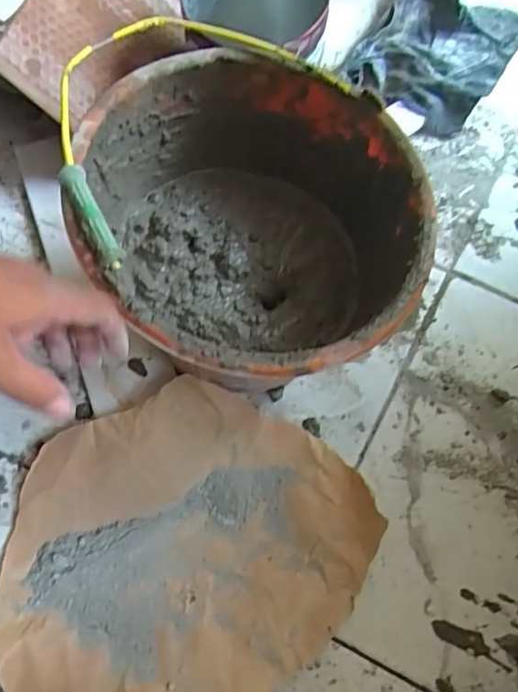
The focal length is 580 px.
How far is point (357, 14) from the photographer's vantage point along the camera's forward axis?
2.671 ft

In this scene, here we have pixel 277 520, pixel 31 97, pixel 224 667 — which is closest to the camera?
pixel 224 667

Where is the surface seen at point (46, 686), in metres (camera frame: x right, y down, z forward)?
(-0.179, 0.286, 0.464)

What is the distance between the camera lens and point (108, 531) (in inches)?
20.64

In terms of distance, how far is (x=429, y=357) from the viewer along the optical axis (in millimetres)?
615

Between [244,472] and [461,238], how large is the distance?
370 millimetres

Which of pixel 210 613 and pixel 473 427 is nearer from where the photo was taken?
pixel 210 613

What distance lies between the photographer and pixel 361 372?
606 millimetres

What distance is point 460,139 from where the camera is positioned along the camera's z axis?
727mm

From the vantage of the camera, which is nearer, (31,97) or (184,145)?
(184,145)

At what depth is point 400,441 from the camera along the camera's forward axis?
577 millimetres

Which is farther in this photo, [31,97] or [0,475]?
[31,97]

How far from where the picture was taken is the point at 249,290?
21.29 inches

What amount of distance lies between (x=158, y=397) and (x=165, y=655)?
227 millimetres

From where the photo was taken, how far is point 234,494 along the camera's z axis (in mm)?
543

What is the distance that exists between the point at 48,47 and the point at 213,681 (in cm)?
64.1

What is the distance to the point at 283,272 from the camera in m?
0.562

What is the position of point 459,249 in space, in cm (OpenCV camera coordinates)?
(22.9, -10.9, 67.0)

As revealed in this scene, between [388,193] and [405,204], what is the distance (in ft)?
0.076

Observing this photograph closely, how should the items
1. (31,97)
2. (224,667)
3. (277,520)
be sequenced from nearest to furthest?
(224,667) → (277,520) → (31,97)

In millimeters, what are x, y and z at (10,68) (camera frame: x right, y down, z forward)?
(-241, -268, 584)

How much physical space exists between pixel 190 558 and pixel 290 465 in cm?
12.8

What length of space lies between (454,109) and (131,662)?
696 mm
